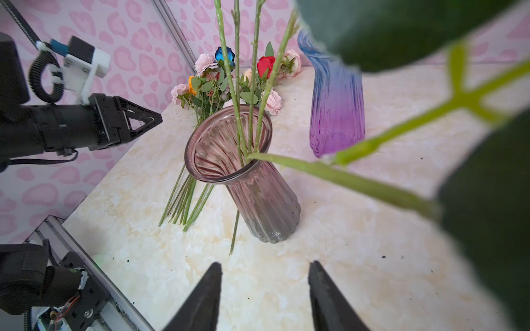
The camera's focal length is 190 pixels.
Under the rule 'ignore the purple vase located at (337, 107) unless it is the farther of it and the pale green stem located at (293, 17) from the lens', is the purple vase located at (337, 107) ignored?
no
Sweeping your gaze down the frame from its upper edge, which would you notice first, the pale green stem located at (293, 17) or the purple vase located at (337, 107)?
the pale green stem
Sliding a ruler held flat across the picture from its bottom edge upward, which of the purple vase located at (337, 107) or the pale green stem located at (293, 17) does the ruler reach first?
the purple vase
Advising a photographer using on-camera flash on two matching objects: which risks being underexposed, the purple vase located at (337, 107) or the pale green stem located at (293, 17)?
the purple vase
